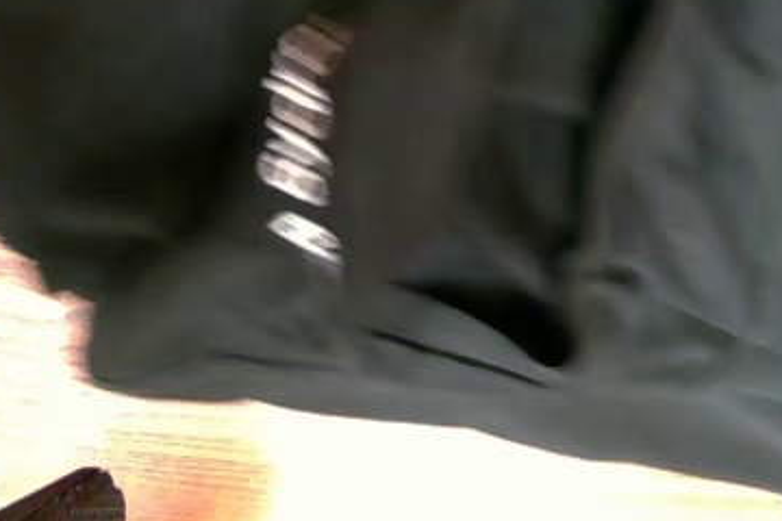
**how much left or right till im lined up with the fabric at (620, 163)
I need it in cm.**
Right: 4.4cm.

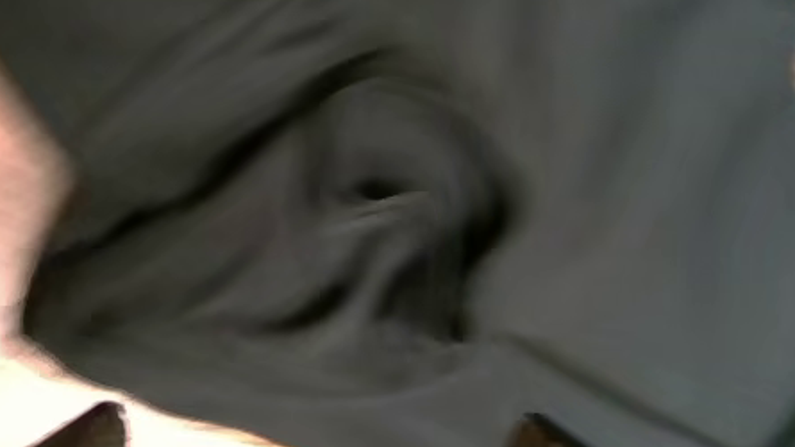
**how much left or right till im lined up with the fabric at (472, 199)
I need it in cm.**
Right: 6.9cm.

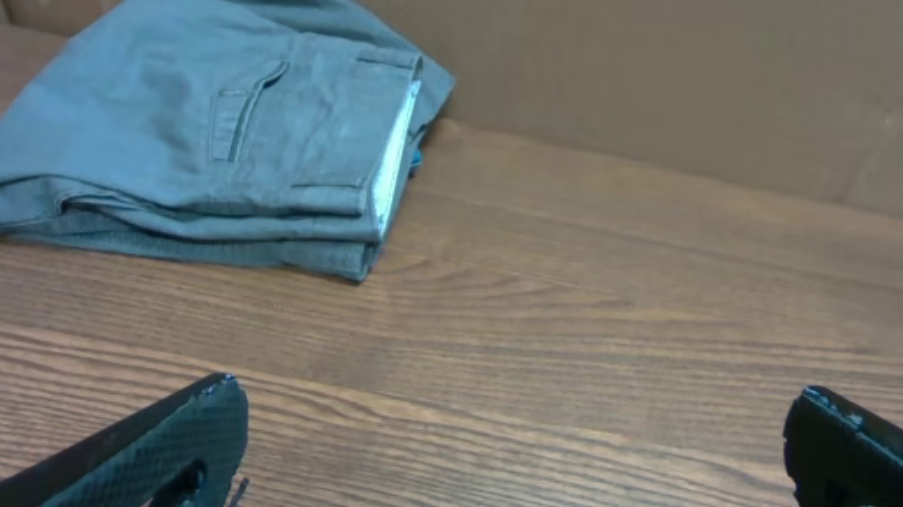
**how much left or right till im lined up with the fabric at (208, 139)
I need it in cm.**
Left: 20.8cm.

